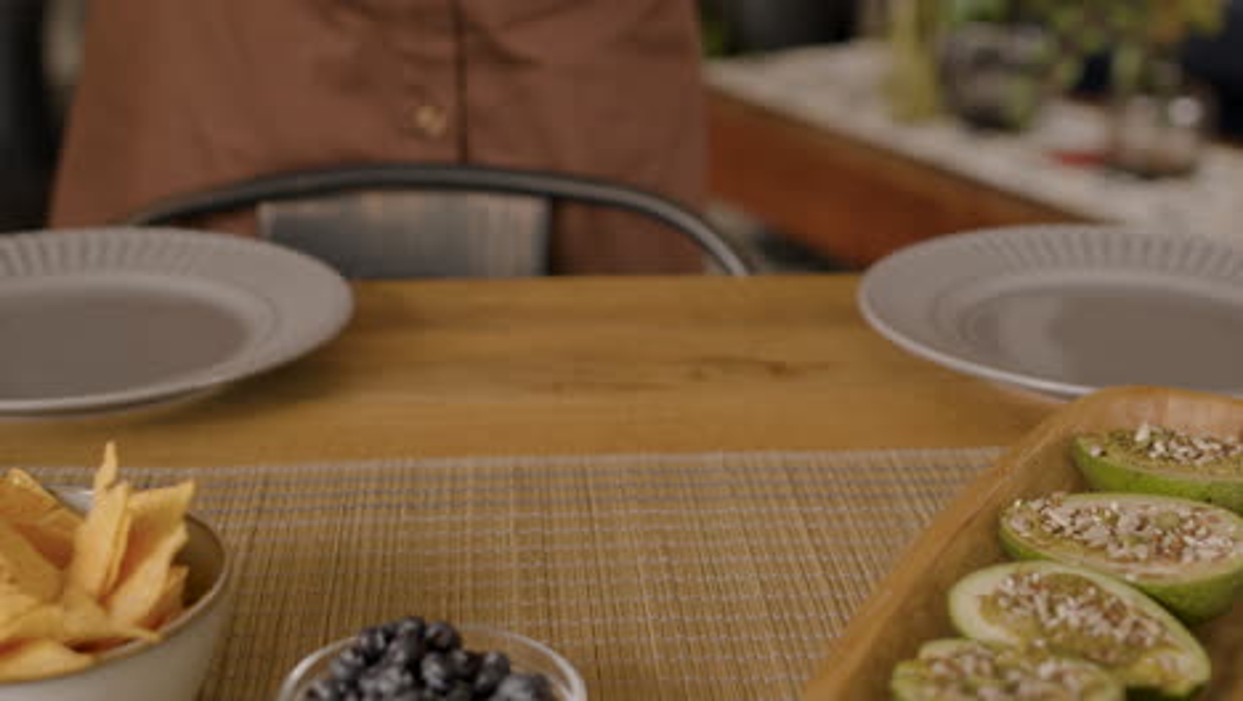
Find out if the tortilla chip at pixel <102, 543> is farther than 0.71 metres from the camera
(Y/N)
Y
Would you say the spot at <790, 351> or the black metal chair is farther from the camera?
the black metal chair
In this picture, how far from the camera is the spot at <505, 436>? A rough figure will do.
roughly 1.2 metres
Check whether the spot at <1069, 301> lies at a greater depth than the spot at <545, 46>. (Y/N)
N
